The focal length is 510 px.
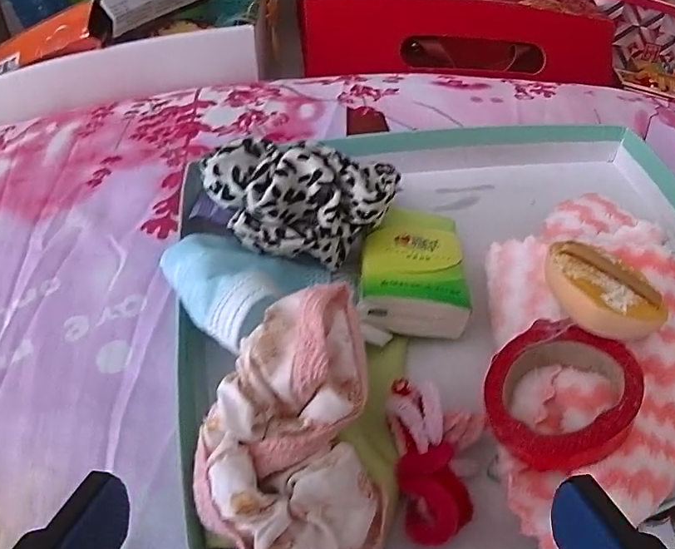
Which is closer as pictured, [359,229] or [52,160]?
[359,229]

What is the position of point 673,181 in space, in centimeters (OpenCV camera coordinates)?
(21.8, -6.6, 27.8)

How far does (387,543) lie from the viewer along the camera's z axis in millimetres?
176

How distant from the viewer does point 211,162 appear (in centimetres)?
20.5

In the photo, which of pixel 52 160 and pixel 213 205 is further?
pixel 52 160

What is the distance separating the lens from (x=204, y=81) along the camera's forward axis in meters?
0.42

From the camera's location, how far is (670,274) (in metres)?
0.19

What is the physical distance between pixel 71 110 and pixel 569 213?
402 mm

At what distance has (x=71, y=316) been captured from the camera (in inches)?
9.80

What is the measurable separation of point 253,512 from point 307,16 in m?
0.43

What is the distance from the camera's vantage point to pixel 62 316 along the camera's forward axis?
249 mm

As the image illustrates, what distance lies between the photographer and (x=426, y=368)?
224 mm

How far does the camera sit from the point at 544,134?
31.2 cm

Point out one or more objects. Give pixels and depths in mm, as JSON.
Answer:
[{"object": "pink floral cloth", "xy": [294, 447], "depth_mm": 152}, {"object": "leopard-print cloth", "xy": [303, 194], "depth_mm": 207}, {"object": "red tape roll", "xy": [564, 398], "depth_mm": 172}, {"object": "light blue cloth", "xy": [211, 281], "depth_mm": 181}]

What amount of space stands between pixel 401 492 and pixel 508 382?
61mm

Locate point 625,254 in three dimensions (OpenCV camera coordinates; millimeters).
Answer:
(126, -11, 199)

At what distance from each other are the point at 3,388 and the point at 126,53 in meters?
0.30

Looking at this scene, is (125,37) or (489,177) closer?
(489,177)
